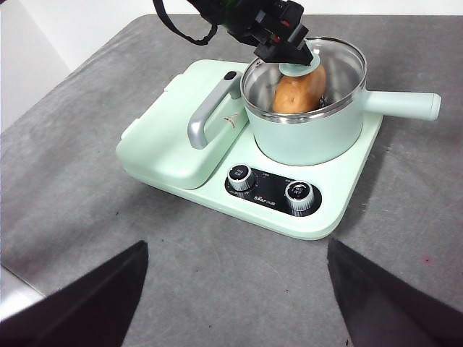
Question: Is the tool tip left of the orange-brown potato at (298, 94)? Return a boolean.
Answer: true

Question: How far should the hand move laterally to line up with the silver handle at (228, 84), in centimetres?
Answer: left by 1.2 cm

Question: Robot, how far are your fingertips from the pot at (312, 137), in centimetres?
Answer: approx. 29.0 cm

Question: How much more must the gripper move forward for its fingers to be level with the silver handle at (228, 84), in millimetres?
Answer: approx. 380 mm

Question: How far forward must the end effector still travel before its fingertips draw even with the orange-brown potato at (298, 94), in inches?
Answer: approx. 12.3 in

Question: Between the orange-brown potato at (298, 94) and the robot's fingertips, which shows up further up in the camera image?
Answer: the orange-brown potato at (298, 94)

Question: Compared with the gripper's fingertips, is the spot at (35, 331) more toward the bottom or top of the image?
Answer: bottom

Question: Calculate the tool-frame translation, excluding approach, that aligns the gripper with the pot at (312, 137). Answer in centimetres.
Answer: right by 9.0 cm, down by 3.0 cm

